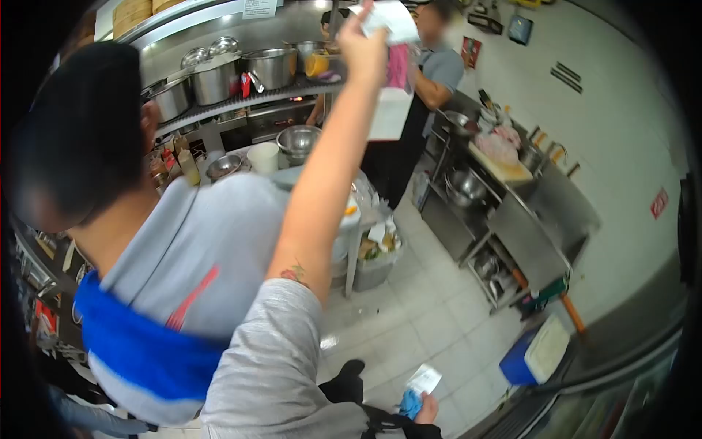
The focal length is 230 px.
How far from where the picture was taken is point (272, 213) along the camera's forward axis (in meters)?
0.290

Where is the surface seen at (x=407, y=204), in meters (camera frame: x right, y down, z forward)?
(0.513, -0.233, 2.068)

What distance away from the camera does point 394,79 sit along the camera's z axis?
641 mm

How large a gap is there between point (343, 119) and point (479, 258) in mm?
1795

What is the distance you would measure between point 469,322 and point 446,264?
0.489 metres

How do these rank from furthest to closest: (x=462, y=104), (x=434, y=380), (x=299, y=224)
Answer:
(x=462, y=104) > (x=434, y=380) > (x=299, y=224)

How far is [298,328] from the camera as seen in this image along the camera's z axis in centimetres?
19.2

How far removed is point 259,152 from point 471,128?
125.8cm

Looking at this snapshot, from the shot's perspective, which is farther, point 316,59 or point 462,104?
point 462,104

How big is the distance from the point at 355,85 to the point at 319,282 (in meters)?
0.237

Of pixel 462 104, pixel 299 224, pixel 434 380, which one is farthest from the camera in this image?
pixel 462 104

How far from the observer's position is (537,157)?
1.137 metres

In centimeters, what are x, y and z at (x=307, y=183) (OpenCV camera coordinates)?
(-5.4, -5.4, 25.9)

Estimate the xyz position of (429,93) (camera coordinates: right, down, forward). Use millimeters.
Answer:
(349, -615, 843)

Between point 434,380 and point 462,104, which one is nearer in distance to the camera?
point 434,380

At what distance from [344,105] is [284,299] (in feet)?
0.738

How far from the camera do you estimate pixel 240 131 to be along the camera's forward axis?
169.2 cm

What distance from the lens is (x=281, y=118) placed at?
1.798 meters

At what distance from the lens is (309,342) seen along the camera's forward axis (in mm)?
200

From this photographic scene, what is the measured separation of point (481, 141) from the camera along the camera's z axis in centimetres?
114.6

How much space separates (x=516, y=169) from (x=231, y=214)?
149.3 cm

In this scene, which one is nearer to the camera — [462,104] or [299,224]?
[299,224]

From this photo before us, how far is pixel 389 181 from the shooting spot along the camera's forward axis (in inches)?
63.32
